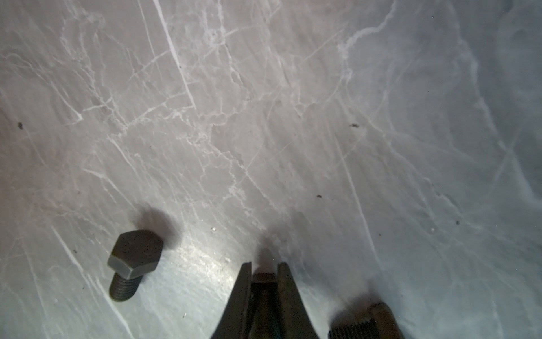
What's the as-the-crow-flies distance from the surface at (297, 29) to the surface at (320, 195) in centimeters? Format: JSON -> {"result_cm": 8.1}
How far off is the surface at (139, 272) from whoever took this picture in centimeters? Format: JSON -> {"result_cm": 9.3}
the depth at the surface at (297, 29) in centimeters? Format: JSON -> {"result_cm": 9.8}
